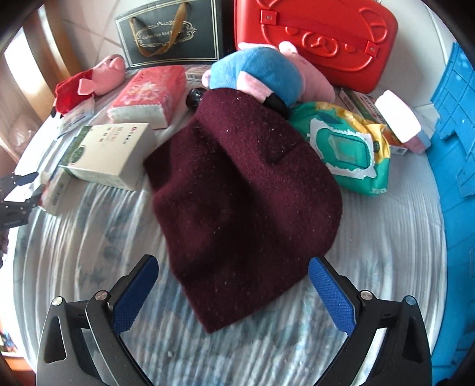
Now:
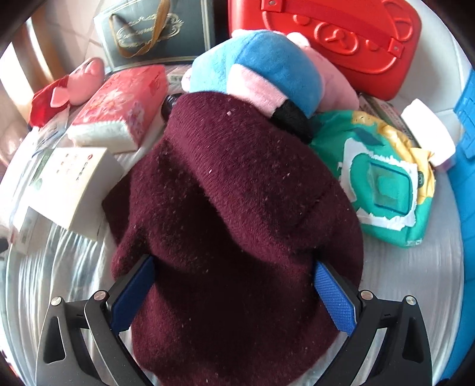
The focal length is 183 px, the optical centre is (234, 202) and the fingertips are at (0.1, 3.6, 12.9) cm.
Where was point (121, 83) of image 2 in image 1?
[152, 77]
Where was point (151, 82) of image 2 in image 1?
[176, 78]
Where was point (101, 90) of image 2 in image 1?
[134, 82]
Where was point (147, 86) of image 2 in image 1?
[174, 81]
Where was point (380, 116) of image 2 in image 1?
[356, 106]
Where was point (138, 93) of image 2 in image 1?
[168, 86]
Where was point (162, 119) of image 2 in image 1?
[187, 106]
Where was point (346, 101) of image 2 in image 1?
[323, 94]
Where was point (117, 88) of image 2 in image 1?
[149, 81]
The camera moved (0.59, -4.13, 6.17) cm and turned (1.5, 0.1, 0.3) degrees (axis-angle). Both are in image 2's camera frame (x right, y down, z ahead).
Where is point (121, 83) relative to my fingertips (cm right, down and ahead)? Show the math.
In image 1: (152, 77)
Lens distortion: too large to triangulate
Estimated depth ≈ 14.3 cm
Right of the camera ≈ -12.6 cm
Down from the camera ≈ -13.3 cm
From the fingertips = (right, down, depth) − fingertips = (-12.6, -13.3, 14.3) − (0.1, 3.6, 12.9) = (-12.7, -16.9, 1.4) cm
Between the fingers? no
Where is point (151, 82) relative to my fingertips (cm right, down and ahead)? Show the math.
In image 1: (176, 78)
Lens distortion: too large to triangulate
Estimated depth ≈ 15.2 cm
Right of the camera ≈ -8.9 cm
Down from the camera ≈ -13.0 cm
From the fingertips = (right, down, depth) − fingertips = (-8.9, -13.0, 15.2) − (0.1, 3.6, 12.9) = (-9.0, -16.6, 2.3) cm
Between the fingers? no
